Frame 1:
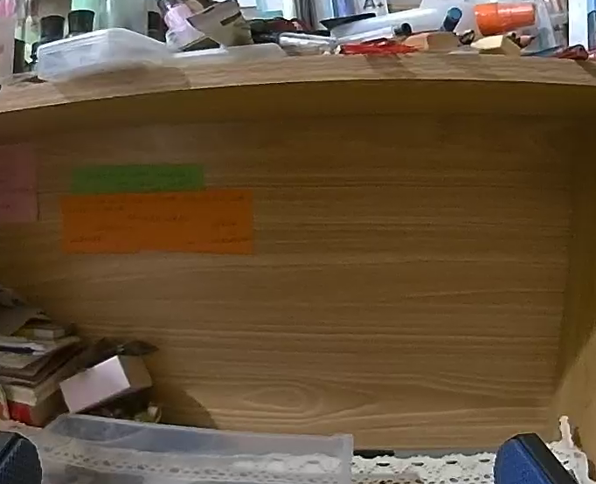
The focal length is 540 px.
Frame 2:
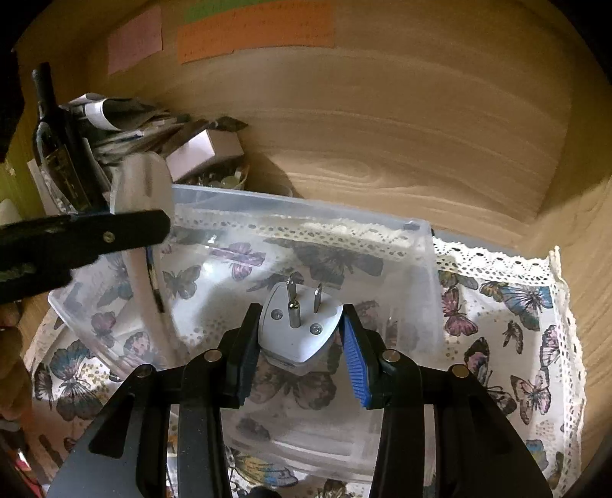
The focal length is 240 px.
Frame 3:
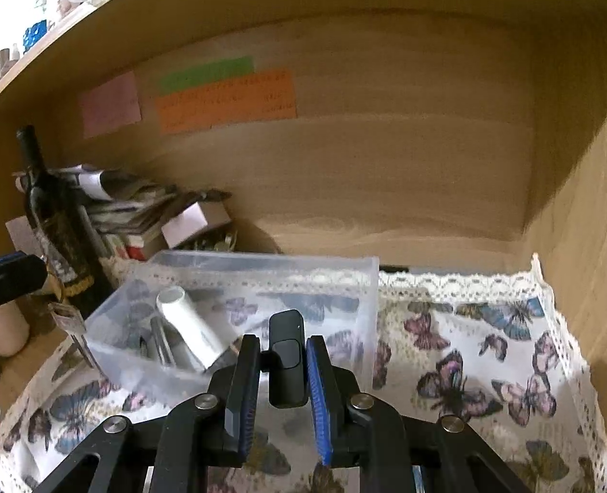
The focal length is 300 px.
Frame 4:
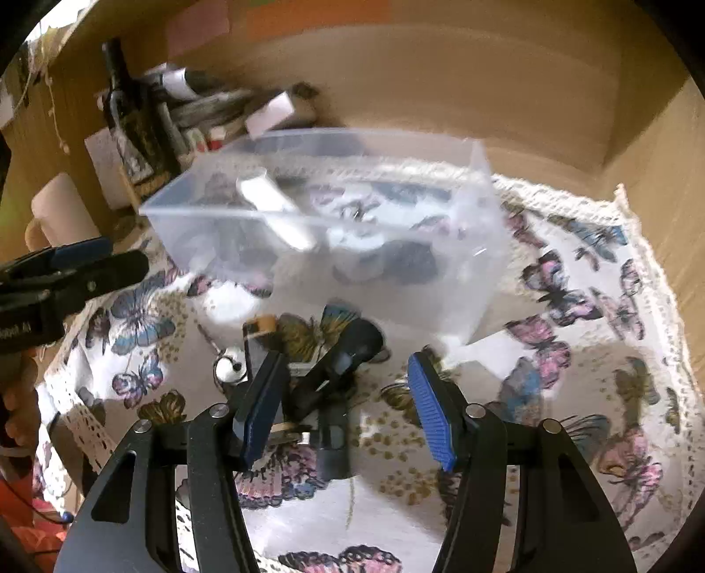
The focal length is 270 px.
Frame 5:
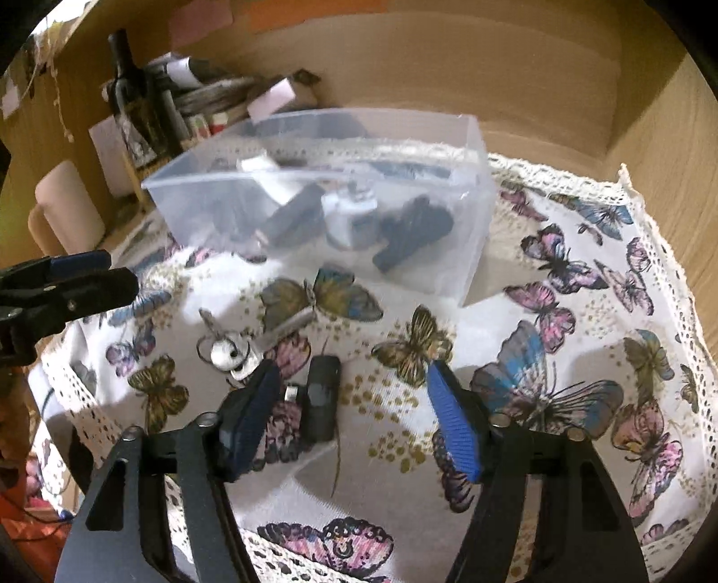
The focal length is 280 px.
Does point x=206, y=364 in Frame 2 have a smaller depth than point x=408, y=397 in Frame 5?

Yes.

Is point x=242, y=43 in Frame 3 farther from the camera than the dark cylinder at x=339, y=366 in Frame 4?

Yes.

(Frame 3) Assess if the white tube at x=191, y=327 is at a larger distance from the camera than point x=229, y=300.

No.

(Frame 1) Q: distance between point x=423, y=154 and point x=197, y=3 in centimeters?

~24.9 centimeters.

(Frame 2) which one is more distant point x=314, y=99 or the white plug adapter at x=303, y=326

Point x=314, y=99.

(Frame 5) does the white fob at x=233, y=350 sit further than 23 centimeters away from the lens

No.

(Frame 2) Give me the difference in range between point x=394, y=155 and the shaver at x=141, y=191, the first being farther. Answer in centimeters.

~14.6 centimeters.

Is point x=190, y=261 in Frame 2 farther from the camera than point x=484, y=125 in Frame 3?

No.

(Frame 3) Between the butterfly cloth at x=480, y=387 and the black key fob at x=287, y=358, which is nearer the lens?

The black key fob.

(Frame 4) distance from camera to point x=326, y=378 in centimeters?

~12.7 centimeters.

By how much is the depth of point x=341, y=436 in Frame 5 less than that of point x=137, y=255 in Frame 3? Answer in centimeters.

24.9 centimeters.

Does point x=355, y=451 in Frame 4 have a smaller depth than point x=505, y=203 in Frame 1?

Yes.

